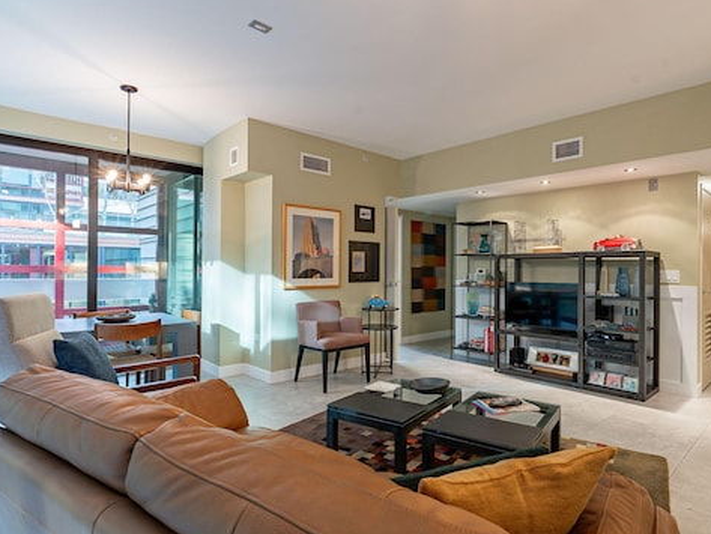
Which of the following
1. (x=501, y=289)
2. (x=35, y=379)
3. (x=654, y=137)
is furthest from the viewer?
(x=501, y=289)

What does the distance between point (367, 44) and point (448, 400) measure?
97.6 inches

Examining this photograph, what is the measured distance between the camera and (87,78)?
3687 mm

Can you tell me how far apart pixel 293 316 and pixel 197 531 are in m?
4.16

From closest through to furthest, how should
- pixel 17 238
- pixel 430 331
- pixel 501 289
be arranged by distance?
pixel 17 238
pixel 501 289
pixel 430 331

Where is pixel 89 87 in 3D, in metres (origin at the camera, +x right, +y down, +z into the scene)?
(-2.27, -1.55, 3.88)

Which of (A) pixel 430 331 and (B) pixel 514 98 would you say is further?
(A) pixel 430 331

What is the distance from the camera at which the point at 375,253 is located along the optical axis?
560 cm

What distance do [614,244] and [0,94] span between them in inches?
238

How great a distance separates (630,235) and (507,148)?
1.64m

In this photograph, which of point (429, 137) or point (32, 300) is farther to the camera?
point (429, 137)

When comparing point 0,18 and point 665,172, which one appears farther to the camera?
point 665,172

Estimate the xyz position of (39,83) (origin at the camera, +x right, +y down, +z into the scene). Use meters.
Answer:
(-2.64, -1.55, 3.84)

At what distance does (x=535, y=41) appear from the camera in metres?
2.75

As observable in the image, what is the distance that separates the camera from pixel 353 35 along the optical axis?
2.82m

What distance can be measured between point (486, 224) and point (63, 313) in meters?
5.13

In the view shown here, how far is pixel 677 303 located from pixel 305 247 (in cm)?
398

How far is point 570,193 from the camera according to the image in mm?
4849

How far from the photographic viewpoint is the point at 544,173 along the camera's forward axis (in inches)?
169

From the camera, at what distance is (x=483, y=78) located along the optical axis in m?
3.34

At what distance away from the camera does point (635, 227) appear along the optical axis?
4298 millimetres

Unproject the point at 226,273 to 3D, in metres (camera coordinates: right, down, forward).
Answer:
(-1.48, 0.07, 5.07)

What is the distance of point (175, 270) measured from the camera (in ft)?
18.5
